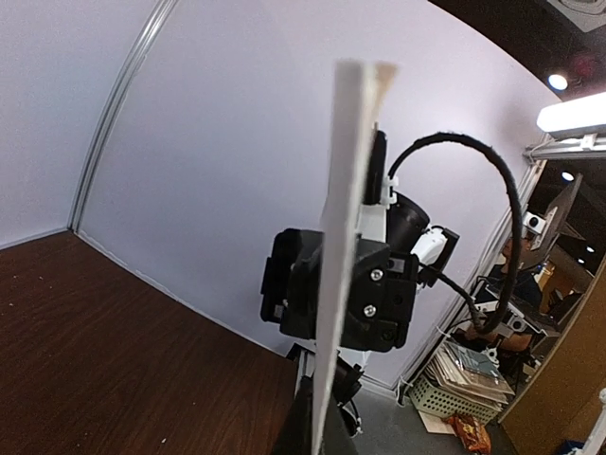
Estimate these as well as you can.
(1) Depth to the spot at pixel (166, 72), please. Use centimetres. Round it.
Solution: It's roughly 67 centimetres from the lens.
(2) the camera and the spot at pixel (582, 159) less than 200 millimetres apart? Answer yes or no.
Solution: No
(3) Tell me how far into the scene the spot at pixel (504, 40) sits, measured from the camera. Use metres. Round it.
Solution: About 1.95 metres.
